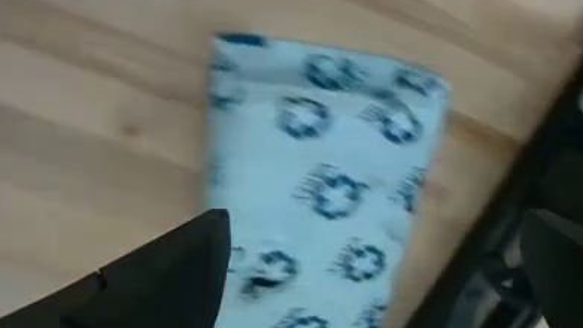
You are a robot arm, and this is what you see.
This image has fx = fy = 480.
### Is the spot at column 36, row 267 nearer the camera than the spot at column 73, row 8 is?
No

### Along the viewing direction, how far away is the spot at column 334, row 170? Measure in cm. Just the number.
23.1

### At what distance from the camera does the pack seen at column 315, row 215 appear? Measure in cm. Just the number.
23.7

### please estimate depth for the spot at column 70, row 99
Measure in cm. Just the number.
25.1

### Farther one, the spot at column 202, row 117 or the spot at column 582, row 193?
spot at column 202, row 117

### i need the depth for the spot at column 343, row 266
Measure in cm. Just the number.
25.3

